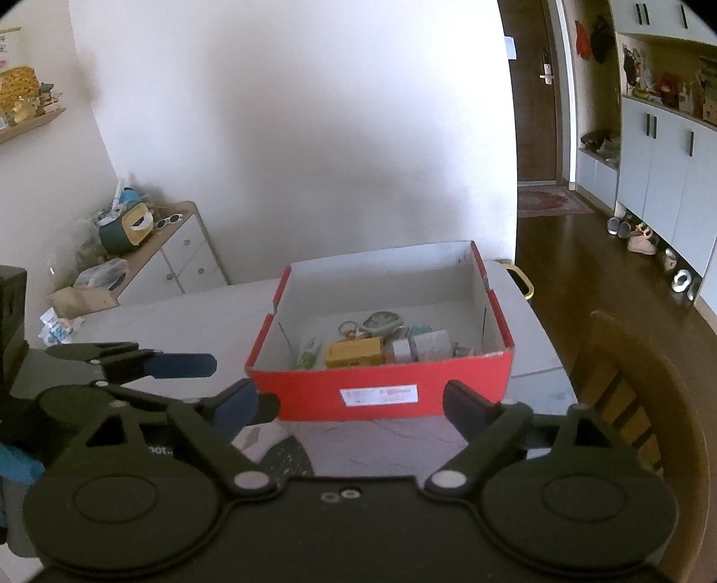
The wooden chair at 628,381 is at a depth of 355 mm.
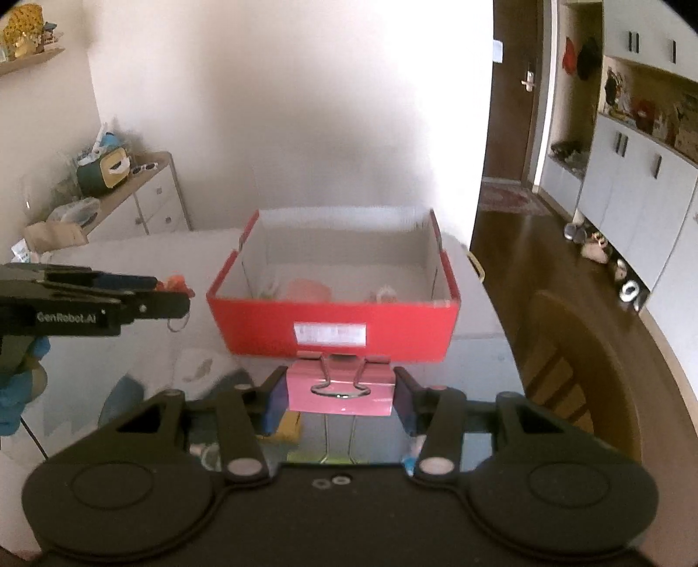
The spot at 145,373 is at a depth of 397 mm.
